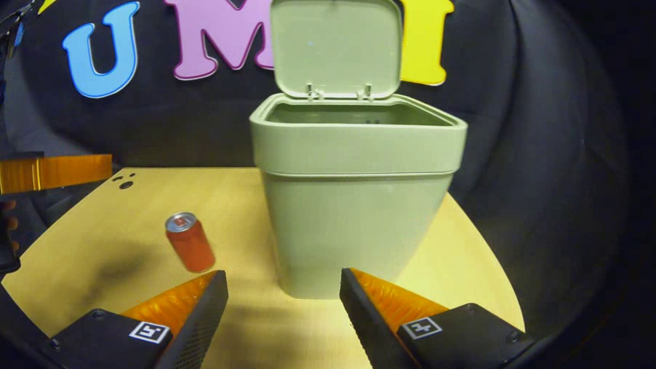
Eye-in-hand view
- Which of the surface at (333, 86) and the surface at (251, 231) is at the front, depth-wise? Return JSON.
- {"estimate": "surface at (333, 86)"}
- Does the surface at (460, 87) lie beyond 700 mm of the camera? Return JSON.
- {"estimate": false}
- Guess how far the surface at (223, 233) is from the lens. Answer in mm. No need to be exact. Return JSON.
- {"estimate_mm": 437}
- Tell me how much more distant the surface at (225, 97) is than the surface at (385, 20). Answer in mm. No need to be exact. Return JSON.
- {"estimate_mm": 235}
